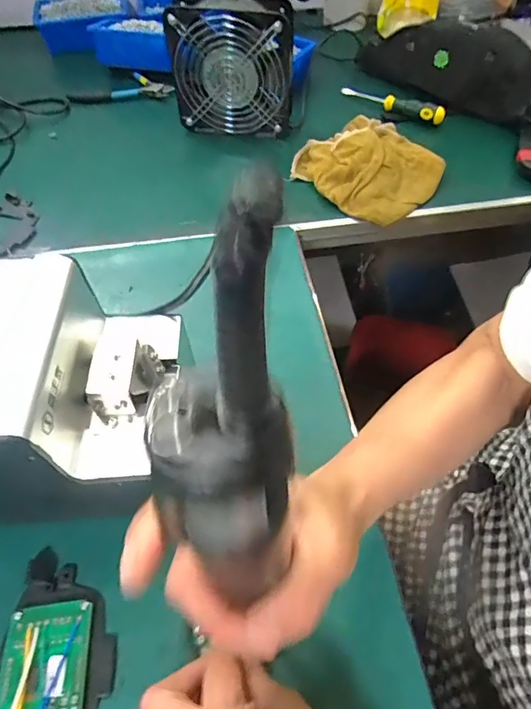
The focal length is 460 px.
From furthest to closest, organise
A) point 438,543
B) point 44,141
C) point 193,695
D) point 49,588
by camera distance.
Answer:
1. point 44,141
2. point 438,543
3. point 49,588
4. point 193,695

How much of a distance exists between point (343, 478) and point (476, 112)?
66.7cm

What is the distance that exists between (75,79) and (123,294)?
0.591m

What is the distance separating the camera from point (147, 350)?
32.1 cm

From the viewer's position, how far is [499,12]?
84.5 cm

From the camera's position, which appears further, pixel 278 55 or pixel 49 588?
pixel 278 55

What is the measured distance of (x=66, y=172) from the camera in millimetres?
672

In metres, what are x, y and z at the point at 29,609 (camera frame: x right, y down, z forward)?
(-0.151, 0.164, 0.317)

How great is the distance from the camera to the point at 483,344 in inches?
12.90

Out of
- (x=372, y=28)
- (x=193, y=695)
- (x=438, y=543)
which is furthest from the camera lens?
(x=372, y=28)

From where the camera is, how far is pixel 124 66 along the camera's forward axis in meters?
0.735

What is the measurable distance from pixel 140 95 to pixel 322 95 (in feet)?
0.936

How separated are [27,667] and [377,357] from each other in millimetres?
716

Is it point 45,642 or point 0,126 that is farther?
point 0,126

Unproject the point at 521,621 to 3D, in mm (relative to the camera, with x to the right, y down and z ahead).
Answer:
(174, 178, 308)

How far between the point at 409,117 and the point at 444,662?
681 millimetres

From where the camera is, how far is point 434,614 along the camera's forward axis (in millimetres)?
458

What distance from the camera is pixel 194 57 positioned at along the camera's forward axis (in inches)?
22.42

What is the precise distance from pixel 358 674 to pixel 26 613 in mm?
216

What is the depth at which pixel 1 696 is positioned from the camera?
0.958 feet

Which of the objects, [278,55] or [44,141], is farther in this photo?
[44,141]

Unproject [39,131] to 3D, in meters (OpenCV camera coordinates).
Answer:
(-0.313, -0.314, 0.652)

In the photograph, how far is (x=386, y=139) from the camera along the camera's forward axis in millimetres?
586
